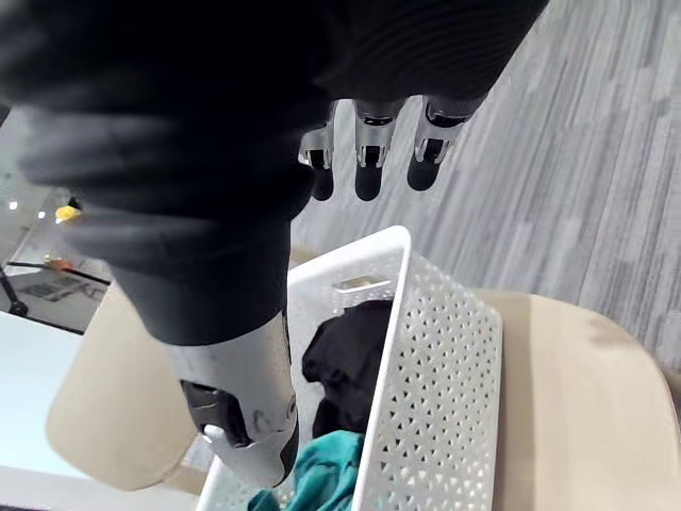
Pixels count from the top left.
**How far back from the lens is the spot at pixel (295, 301)? Give it in inches. Just the number.**
15.6

**How far back from the lens is the spot at pixel (300, 270)? Give it in inches. Just the number.**
13.0

**How far back from the lens is the spot at pixel (651, 48)? Give it in inches. Just the number.**
26.1

**How far back from the lens is the spot at pixel (366, 95)? Give it in inches. Just the number.**
2.7

**How far back from the lens is the spot at pixel (550, 199)? Give it in inches. Just the number.**
28.8

**How far back from the lens is the spot at pixel (609, 434)? Give it in inches. Just the number.**
7.3

**I'd like the distance from the camera to the spot at pixel (430, 378). Give it in inches. Just the number.**
8.0

